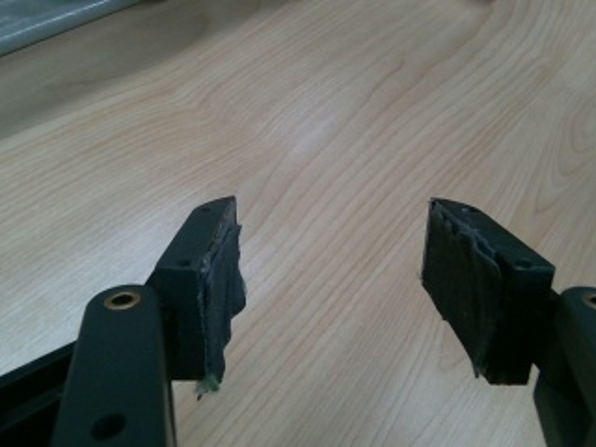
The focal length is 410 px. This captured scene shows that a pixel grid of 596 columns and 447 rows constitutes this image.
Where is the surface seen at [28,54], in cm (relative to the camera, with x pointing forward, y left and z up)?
(19.2, 13.0, 8.2)

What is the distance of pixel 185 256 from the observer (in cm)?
7.8

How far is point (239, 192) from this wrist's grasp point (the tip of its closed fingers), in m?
0.094

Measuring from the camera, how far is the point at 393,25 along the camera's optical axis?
0.933 feet

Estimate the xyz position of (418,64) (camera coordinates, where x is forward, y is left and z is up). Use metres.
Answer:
(0.276, -0.082, 0.109)

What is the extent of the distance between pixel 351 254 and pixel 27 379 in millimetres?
154

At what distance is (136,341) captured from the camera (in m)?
0.062

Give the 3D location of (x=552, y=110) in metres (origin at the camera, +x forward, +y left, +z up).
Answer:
(0.301, -0.189, 0.084)

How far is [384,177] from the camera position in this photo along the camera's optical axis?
22.8cm

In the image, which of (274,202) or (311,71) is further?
(311,71)

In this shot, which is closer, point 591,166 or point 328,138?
point 328,138

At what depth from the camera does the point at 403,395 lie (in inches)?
7.15

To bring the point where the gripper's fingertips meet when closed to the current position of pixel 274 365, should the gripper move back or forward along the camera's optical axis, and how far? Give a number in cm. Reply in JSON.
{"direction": "forward", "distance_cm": 5.8}

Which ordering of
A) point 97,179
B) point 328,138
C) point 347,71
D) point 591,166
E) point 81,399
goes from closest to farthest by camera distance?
point 81,399
point 97,179
point 328,138
point 347,71
point 591,166

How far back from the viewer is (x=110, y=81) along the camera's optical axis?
20.0 cm

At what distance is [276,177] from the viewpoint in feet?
0.677

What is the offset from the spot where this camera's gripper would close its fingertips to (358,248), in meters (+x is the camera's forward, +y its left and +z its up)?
(0.093, -0.022, -0.011)

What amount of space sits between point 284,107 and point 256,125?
0.022 meters

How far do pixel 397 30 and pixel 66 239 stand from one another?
0.248m

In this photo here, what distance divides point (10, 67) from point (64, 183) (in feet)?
0.218

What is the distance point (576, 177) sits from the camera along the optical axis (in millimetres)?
279

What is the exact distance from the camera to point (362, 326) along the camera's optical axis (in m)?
0.189

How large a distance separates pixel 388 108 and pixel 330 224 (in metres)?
0.093

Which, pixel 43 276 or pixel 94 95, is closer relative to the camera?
pixel 43 276

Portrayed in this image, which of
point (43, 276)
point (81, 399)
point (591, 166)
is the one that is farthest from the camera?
point (591, 166)

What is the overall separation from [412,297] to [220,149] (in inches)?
4.77

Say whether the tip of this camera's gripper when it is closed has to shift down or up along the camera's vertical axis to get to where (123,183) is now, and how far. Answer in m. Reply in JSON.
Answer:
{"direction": "up", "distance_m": 0.020}
